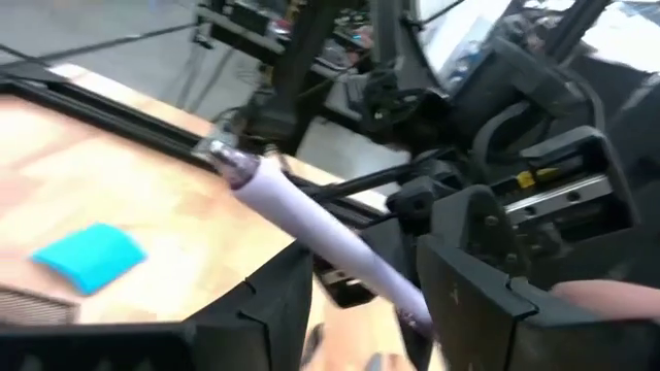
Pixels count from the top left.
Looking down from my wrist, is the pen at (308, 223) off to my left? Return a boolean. True
